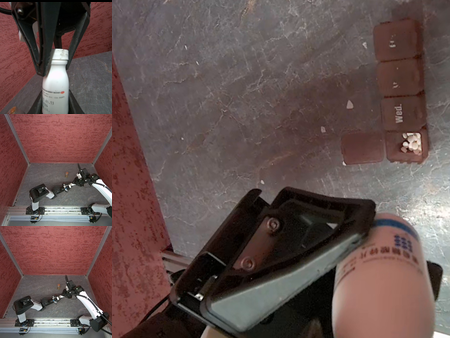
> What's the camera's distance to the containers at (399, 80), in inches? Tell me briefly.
Approximately 10.1 inches.
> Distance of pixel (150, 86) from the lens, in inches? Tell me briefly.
24.8 inches or so.
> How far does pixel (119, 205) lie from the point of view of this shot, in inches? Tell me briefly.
Around 30.3 inches.
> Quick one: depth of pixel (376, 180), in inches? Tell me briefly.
13.0 inches, roughly.
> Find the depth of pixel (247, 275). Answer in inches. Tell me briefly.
Pixel (247, 275) sits about 5.8 inches away.
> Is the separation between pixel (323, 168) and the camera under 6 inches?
No.
